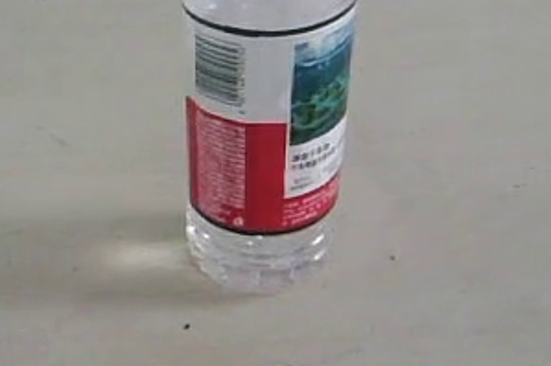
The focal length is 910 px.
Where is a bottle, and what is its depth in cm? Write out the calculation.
Location: (271, 114)
Endpoints: (194, 45), (352, 45)
Size in pixels = 352 - 194 = 158 px
Actual size: about 5.7 cm
Distance from the camera = focal length * actual size / size in pixels = 910 * 5.7 / 158 = 32.8 cm
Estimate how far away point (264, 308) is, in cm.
38.4
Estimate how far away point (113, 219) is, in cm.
43.7
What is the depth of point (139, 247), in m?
0.420
